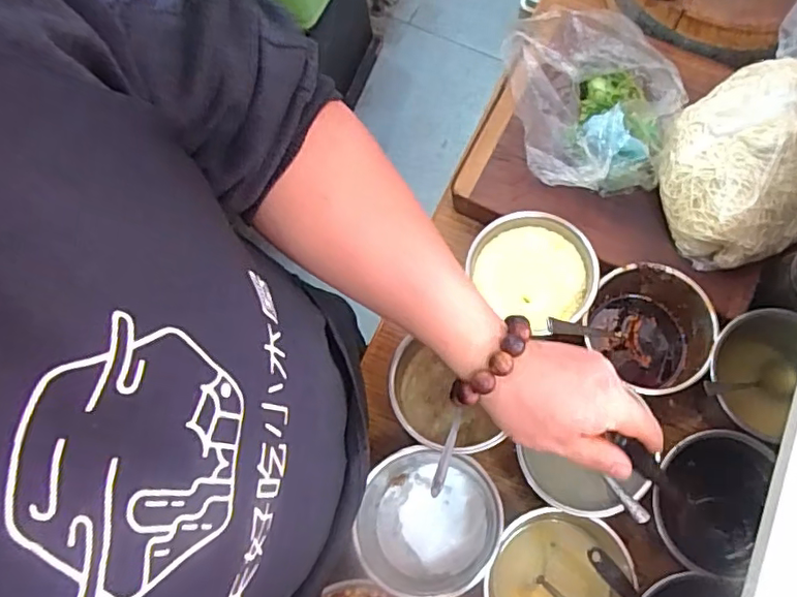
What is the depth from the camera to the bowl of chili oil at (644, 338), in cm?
64.3
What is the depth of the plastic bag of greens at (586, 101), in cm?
64.3
